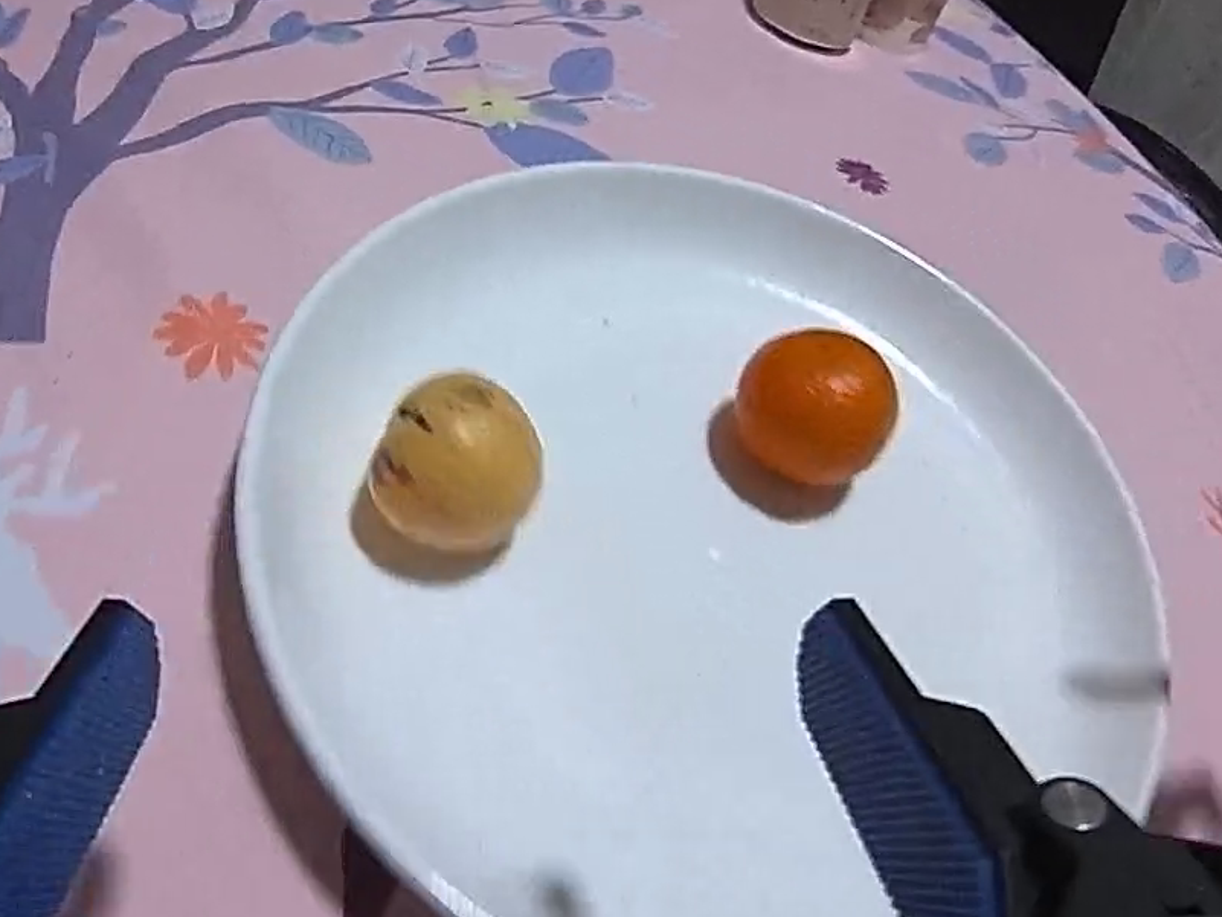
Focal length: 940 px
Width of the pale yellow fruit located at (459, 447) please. It's about 37 millimetres across.
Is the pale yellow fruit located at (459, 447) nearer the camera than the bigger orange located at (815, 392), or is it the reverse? The pale yellow fruit is closest.
